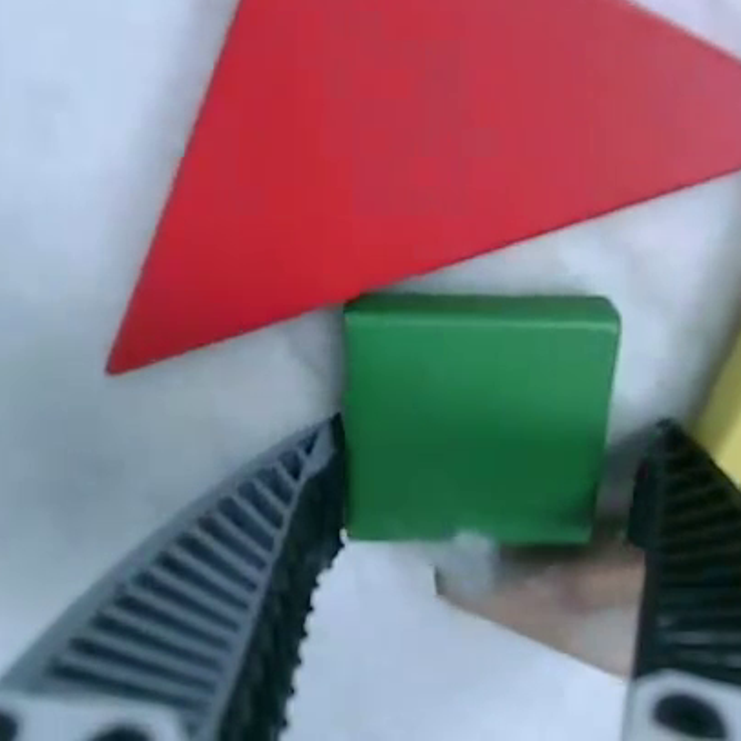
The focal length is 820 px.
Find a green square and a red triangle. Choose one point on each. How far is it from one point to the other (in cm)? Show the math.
Green square: pixel (475, 395), depth: about 10.6 cm
Red triangle: pixel (431, 97), depth: about 9.2 cm
Gap in the image plane: about 3.5 cm
Depth gap = 10.6 - 9.2 = 1.4 cm
Straight-line distance = sqrt(gap in the image plane^2 + depth gap^2) = sqrt(3.5^2 + 1.4^2) = 3.8 cm
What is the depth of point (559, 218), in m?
0.095
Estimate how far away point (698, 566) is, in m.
0.092
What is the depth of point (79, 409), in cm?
11.6
